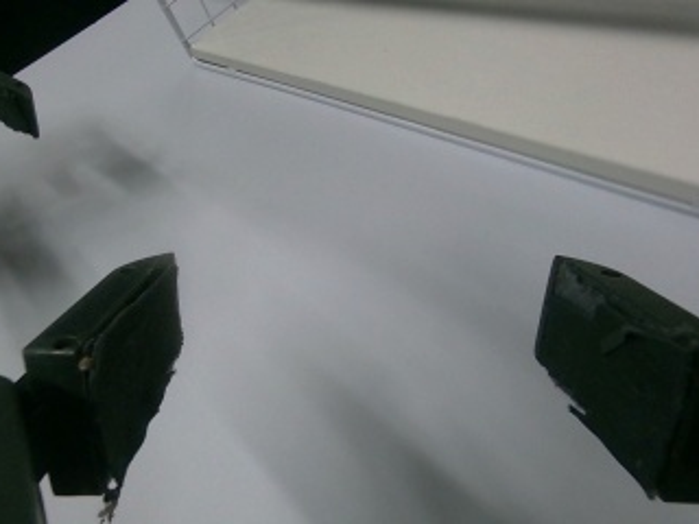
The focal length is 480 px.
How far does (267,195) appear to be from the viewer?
24.3 cm

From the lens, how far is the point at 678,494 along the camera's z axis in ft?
0.234

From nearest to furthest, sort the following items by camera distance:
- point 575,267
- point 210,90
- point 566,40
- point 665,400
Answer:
point 665,400, point 575,267, point 566,40, point 210,90

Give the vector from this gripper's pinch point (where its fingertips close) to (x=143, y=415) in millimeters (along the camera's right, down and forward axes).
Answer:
(-34, 17, -37)

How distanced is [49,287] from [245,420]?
0.152 m

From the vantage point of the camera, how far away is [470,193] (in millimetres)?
209

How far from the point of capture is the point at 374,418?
160 millimetres

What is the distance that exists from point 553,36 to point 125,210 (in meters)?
0.245

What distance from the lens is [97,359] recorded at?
0.205 feet

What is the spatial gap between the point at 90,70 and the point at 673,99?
436 millimetres

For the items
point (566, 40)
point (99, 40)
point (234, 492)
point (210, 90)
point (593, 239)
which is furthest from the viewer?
point (99, 40)

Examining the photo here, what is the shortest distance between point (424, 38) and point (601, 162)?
0.423ft

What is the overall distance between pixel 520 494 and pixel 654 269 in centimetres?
8.9

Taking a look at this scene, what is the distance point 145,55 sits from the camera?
397 millimetres

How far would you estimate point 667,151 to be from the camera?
0.178 metres

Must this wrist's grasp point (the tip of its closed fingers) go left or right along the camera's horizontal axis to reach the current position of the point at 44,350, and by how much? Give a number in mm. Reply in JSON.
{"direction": "left", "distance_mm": 40}

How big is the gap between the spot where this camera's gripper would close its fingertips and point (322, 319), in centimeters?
7.9

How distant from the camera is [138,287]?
7.9cm

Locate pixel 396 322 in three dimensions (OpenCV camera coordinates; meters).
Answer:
(0.017, 0.023, 0.180)

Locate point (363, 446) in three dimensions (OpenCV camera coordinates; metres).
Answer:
(0.004, 0.060, 0.156)

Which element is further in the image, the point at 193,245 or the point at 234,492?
the point at 193,245

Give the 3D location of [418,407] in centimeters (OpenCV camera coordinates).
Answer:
(2.2, 4.8, 15.9)

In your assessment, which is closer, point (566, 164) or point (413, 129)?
point (566, 164)

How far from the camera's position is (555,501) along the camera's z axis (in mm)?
135

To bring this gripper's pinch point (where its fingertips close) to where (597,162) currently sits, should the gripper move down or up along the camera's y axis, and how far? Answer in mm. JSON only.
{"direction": "up", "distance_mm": 46}

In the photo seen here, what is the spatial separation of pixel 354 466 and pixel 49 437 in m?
0.108

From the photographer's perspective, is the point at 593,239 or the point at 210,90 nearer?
the point at 593,239
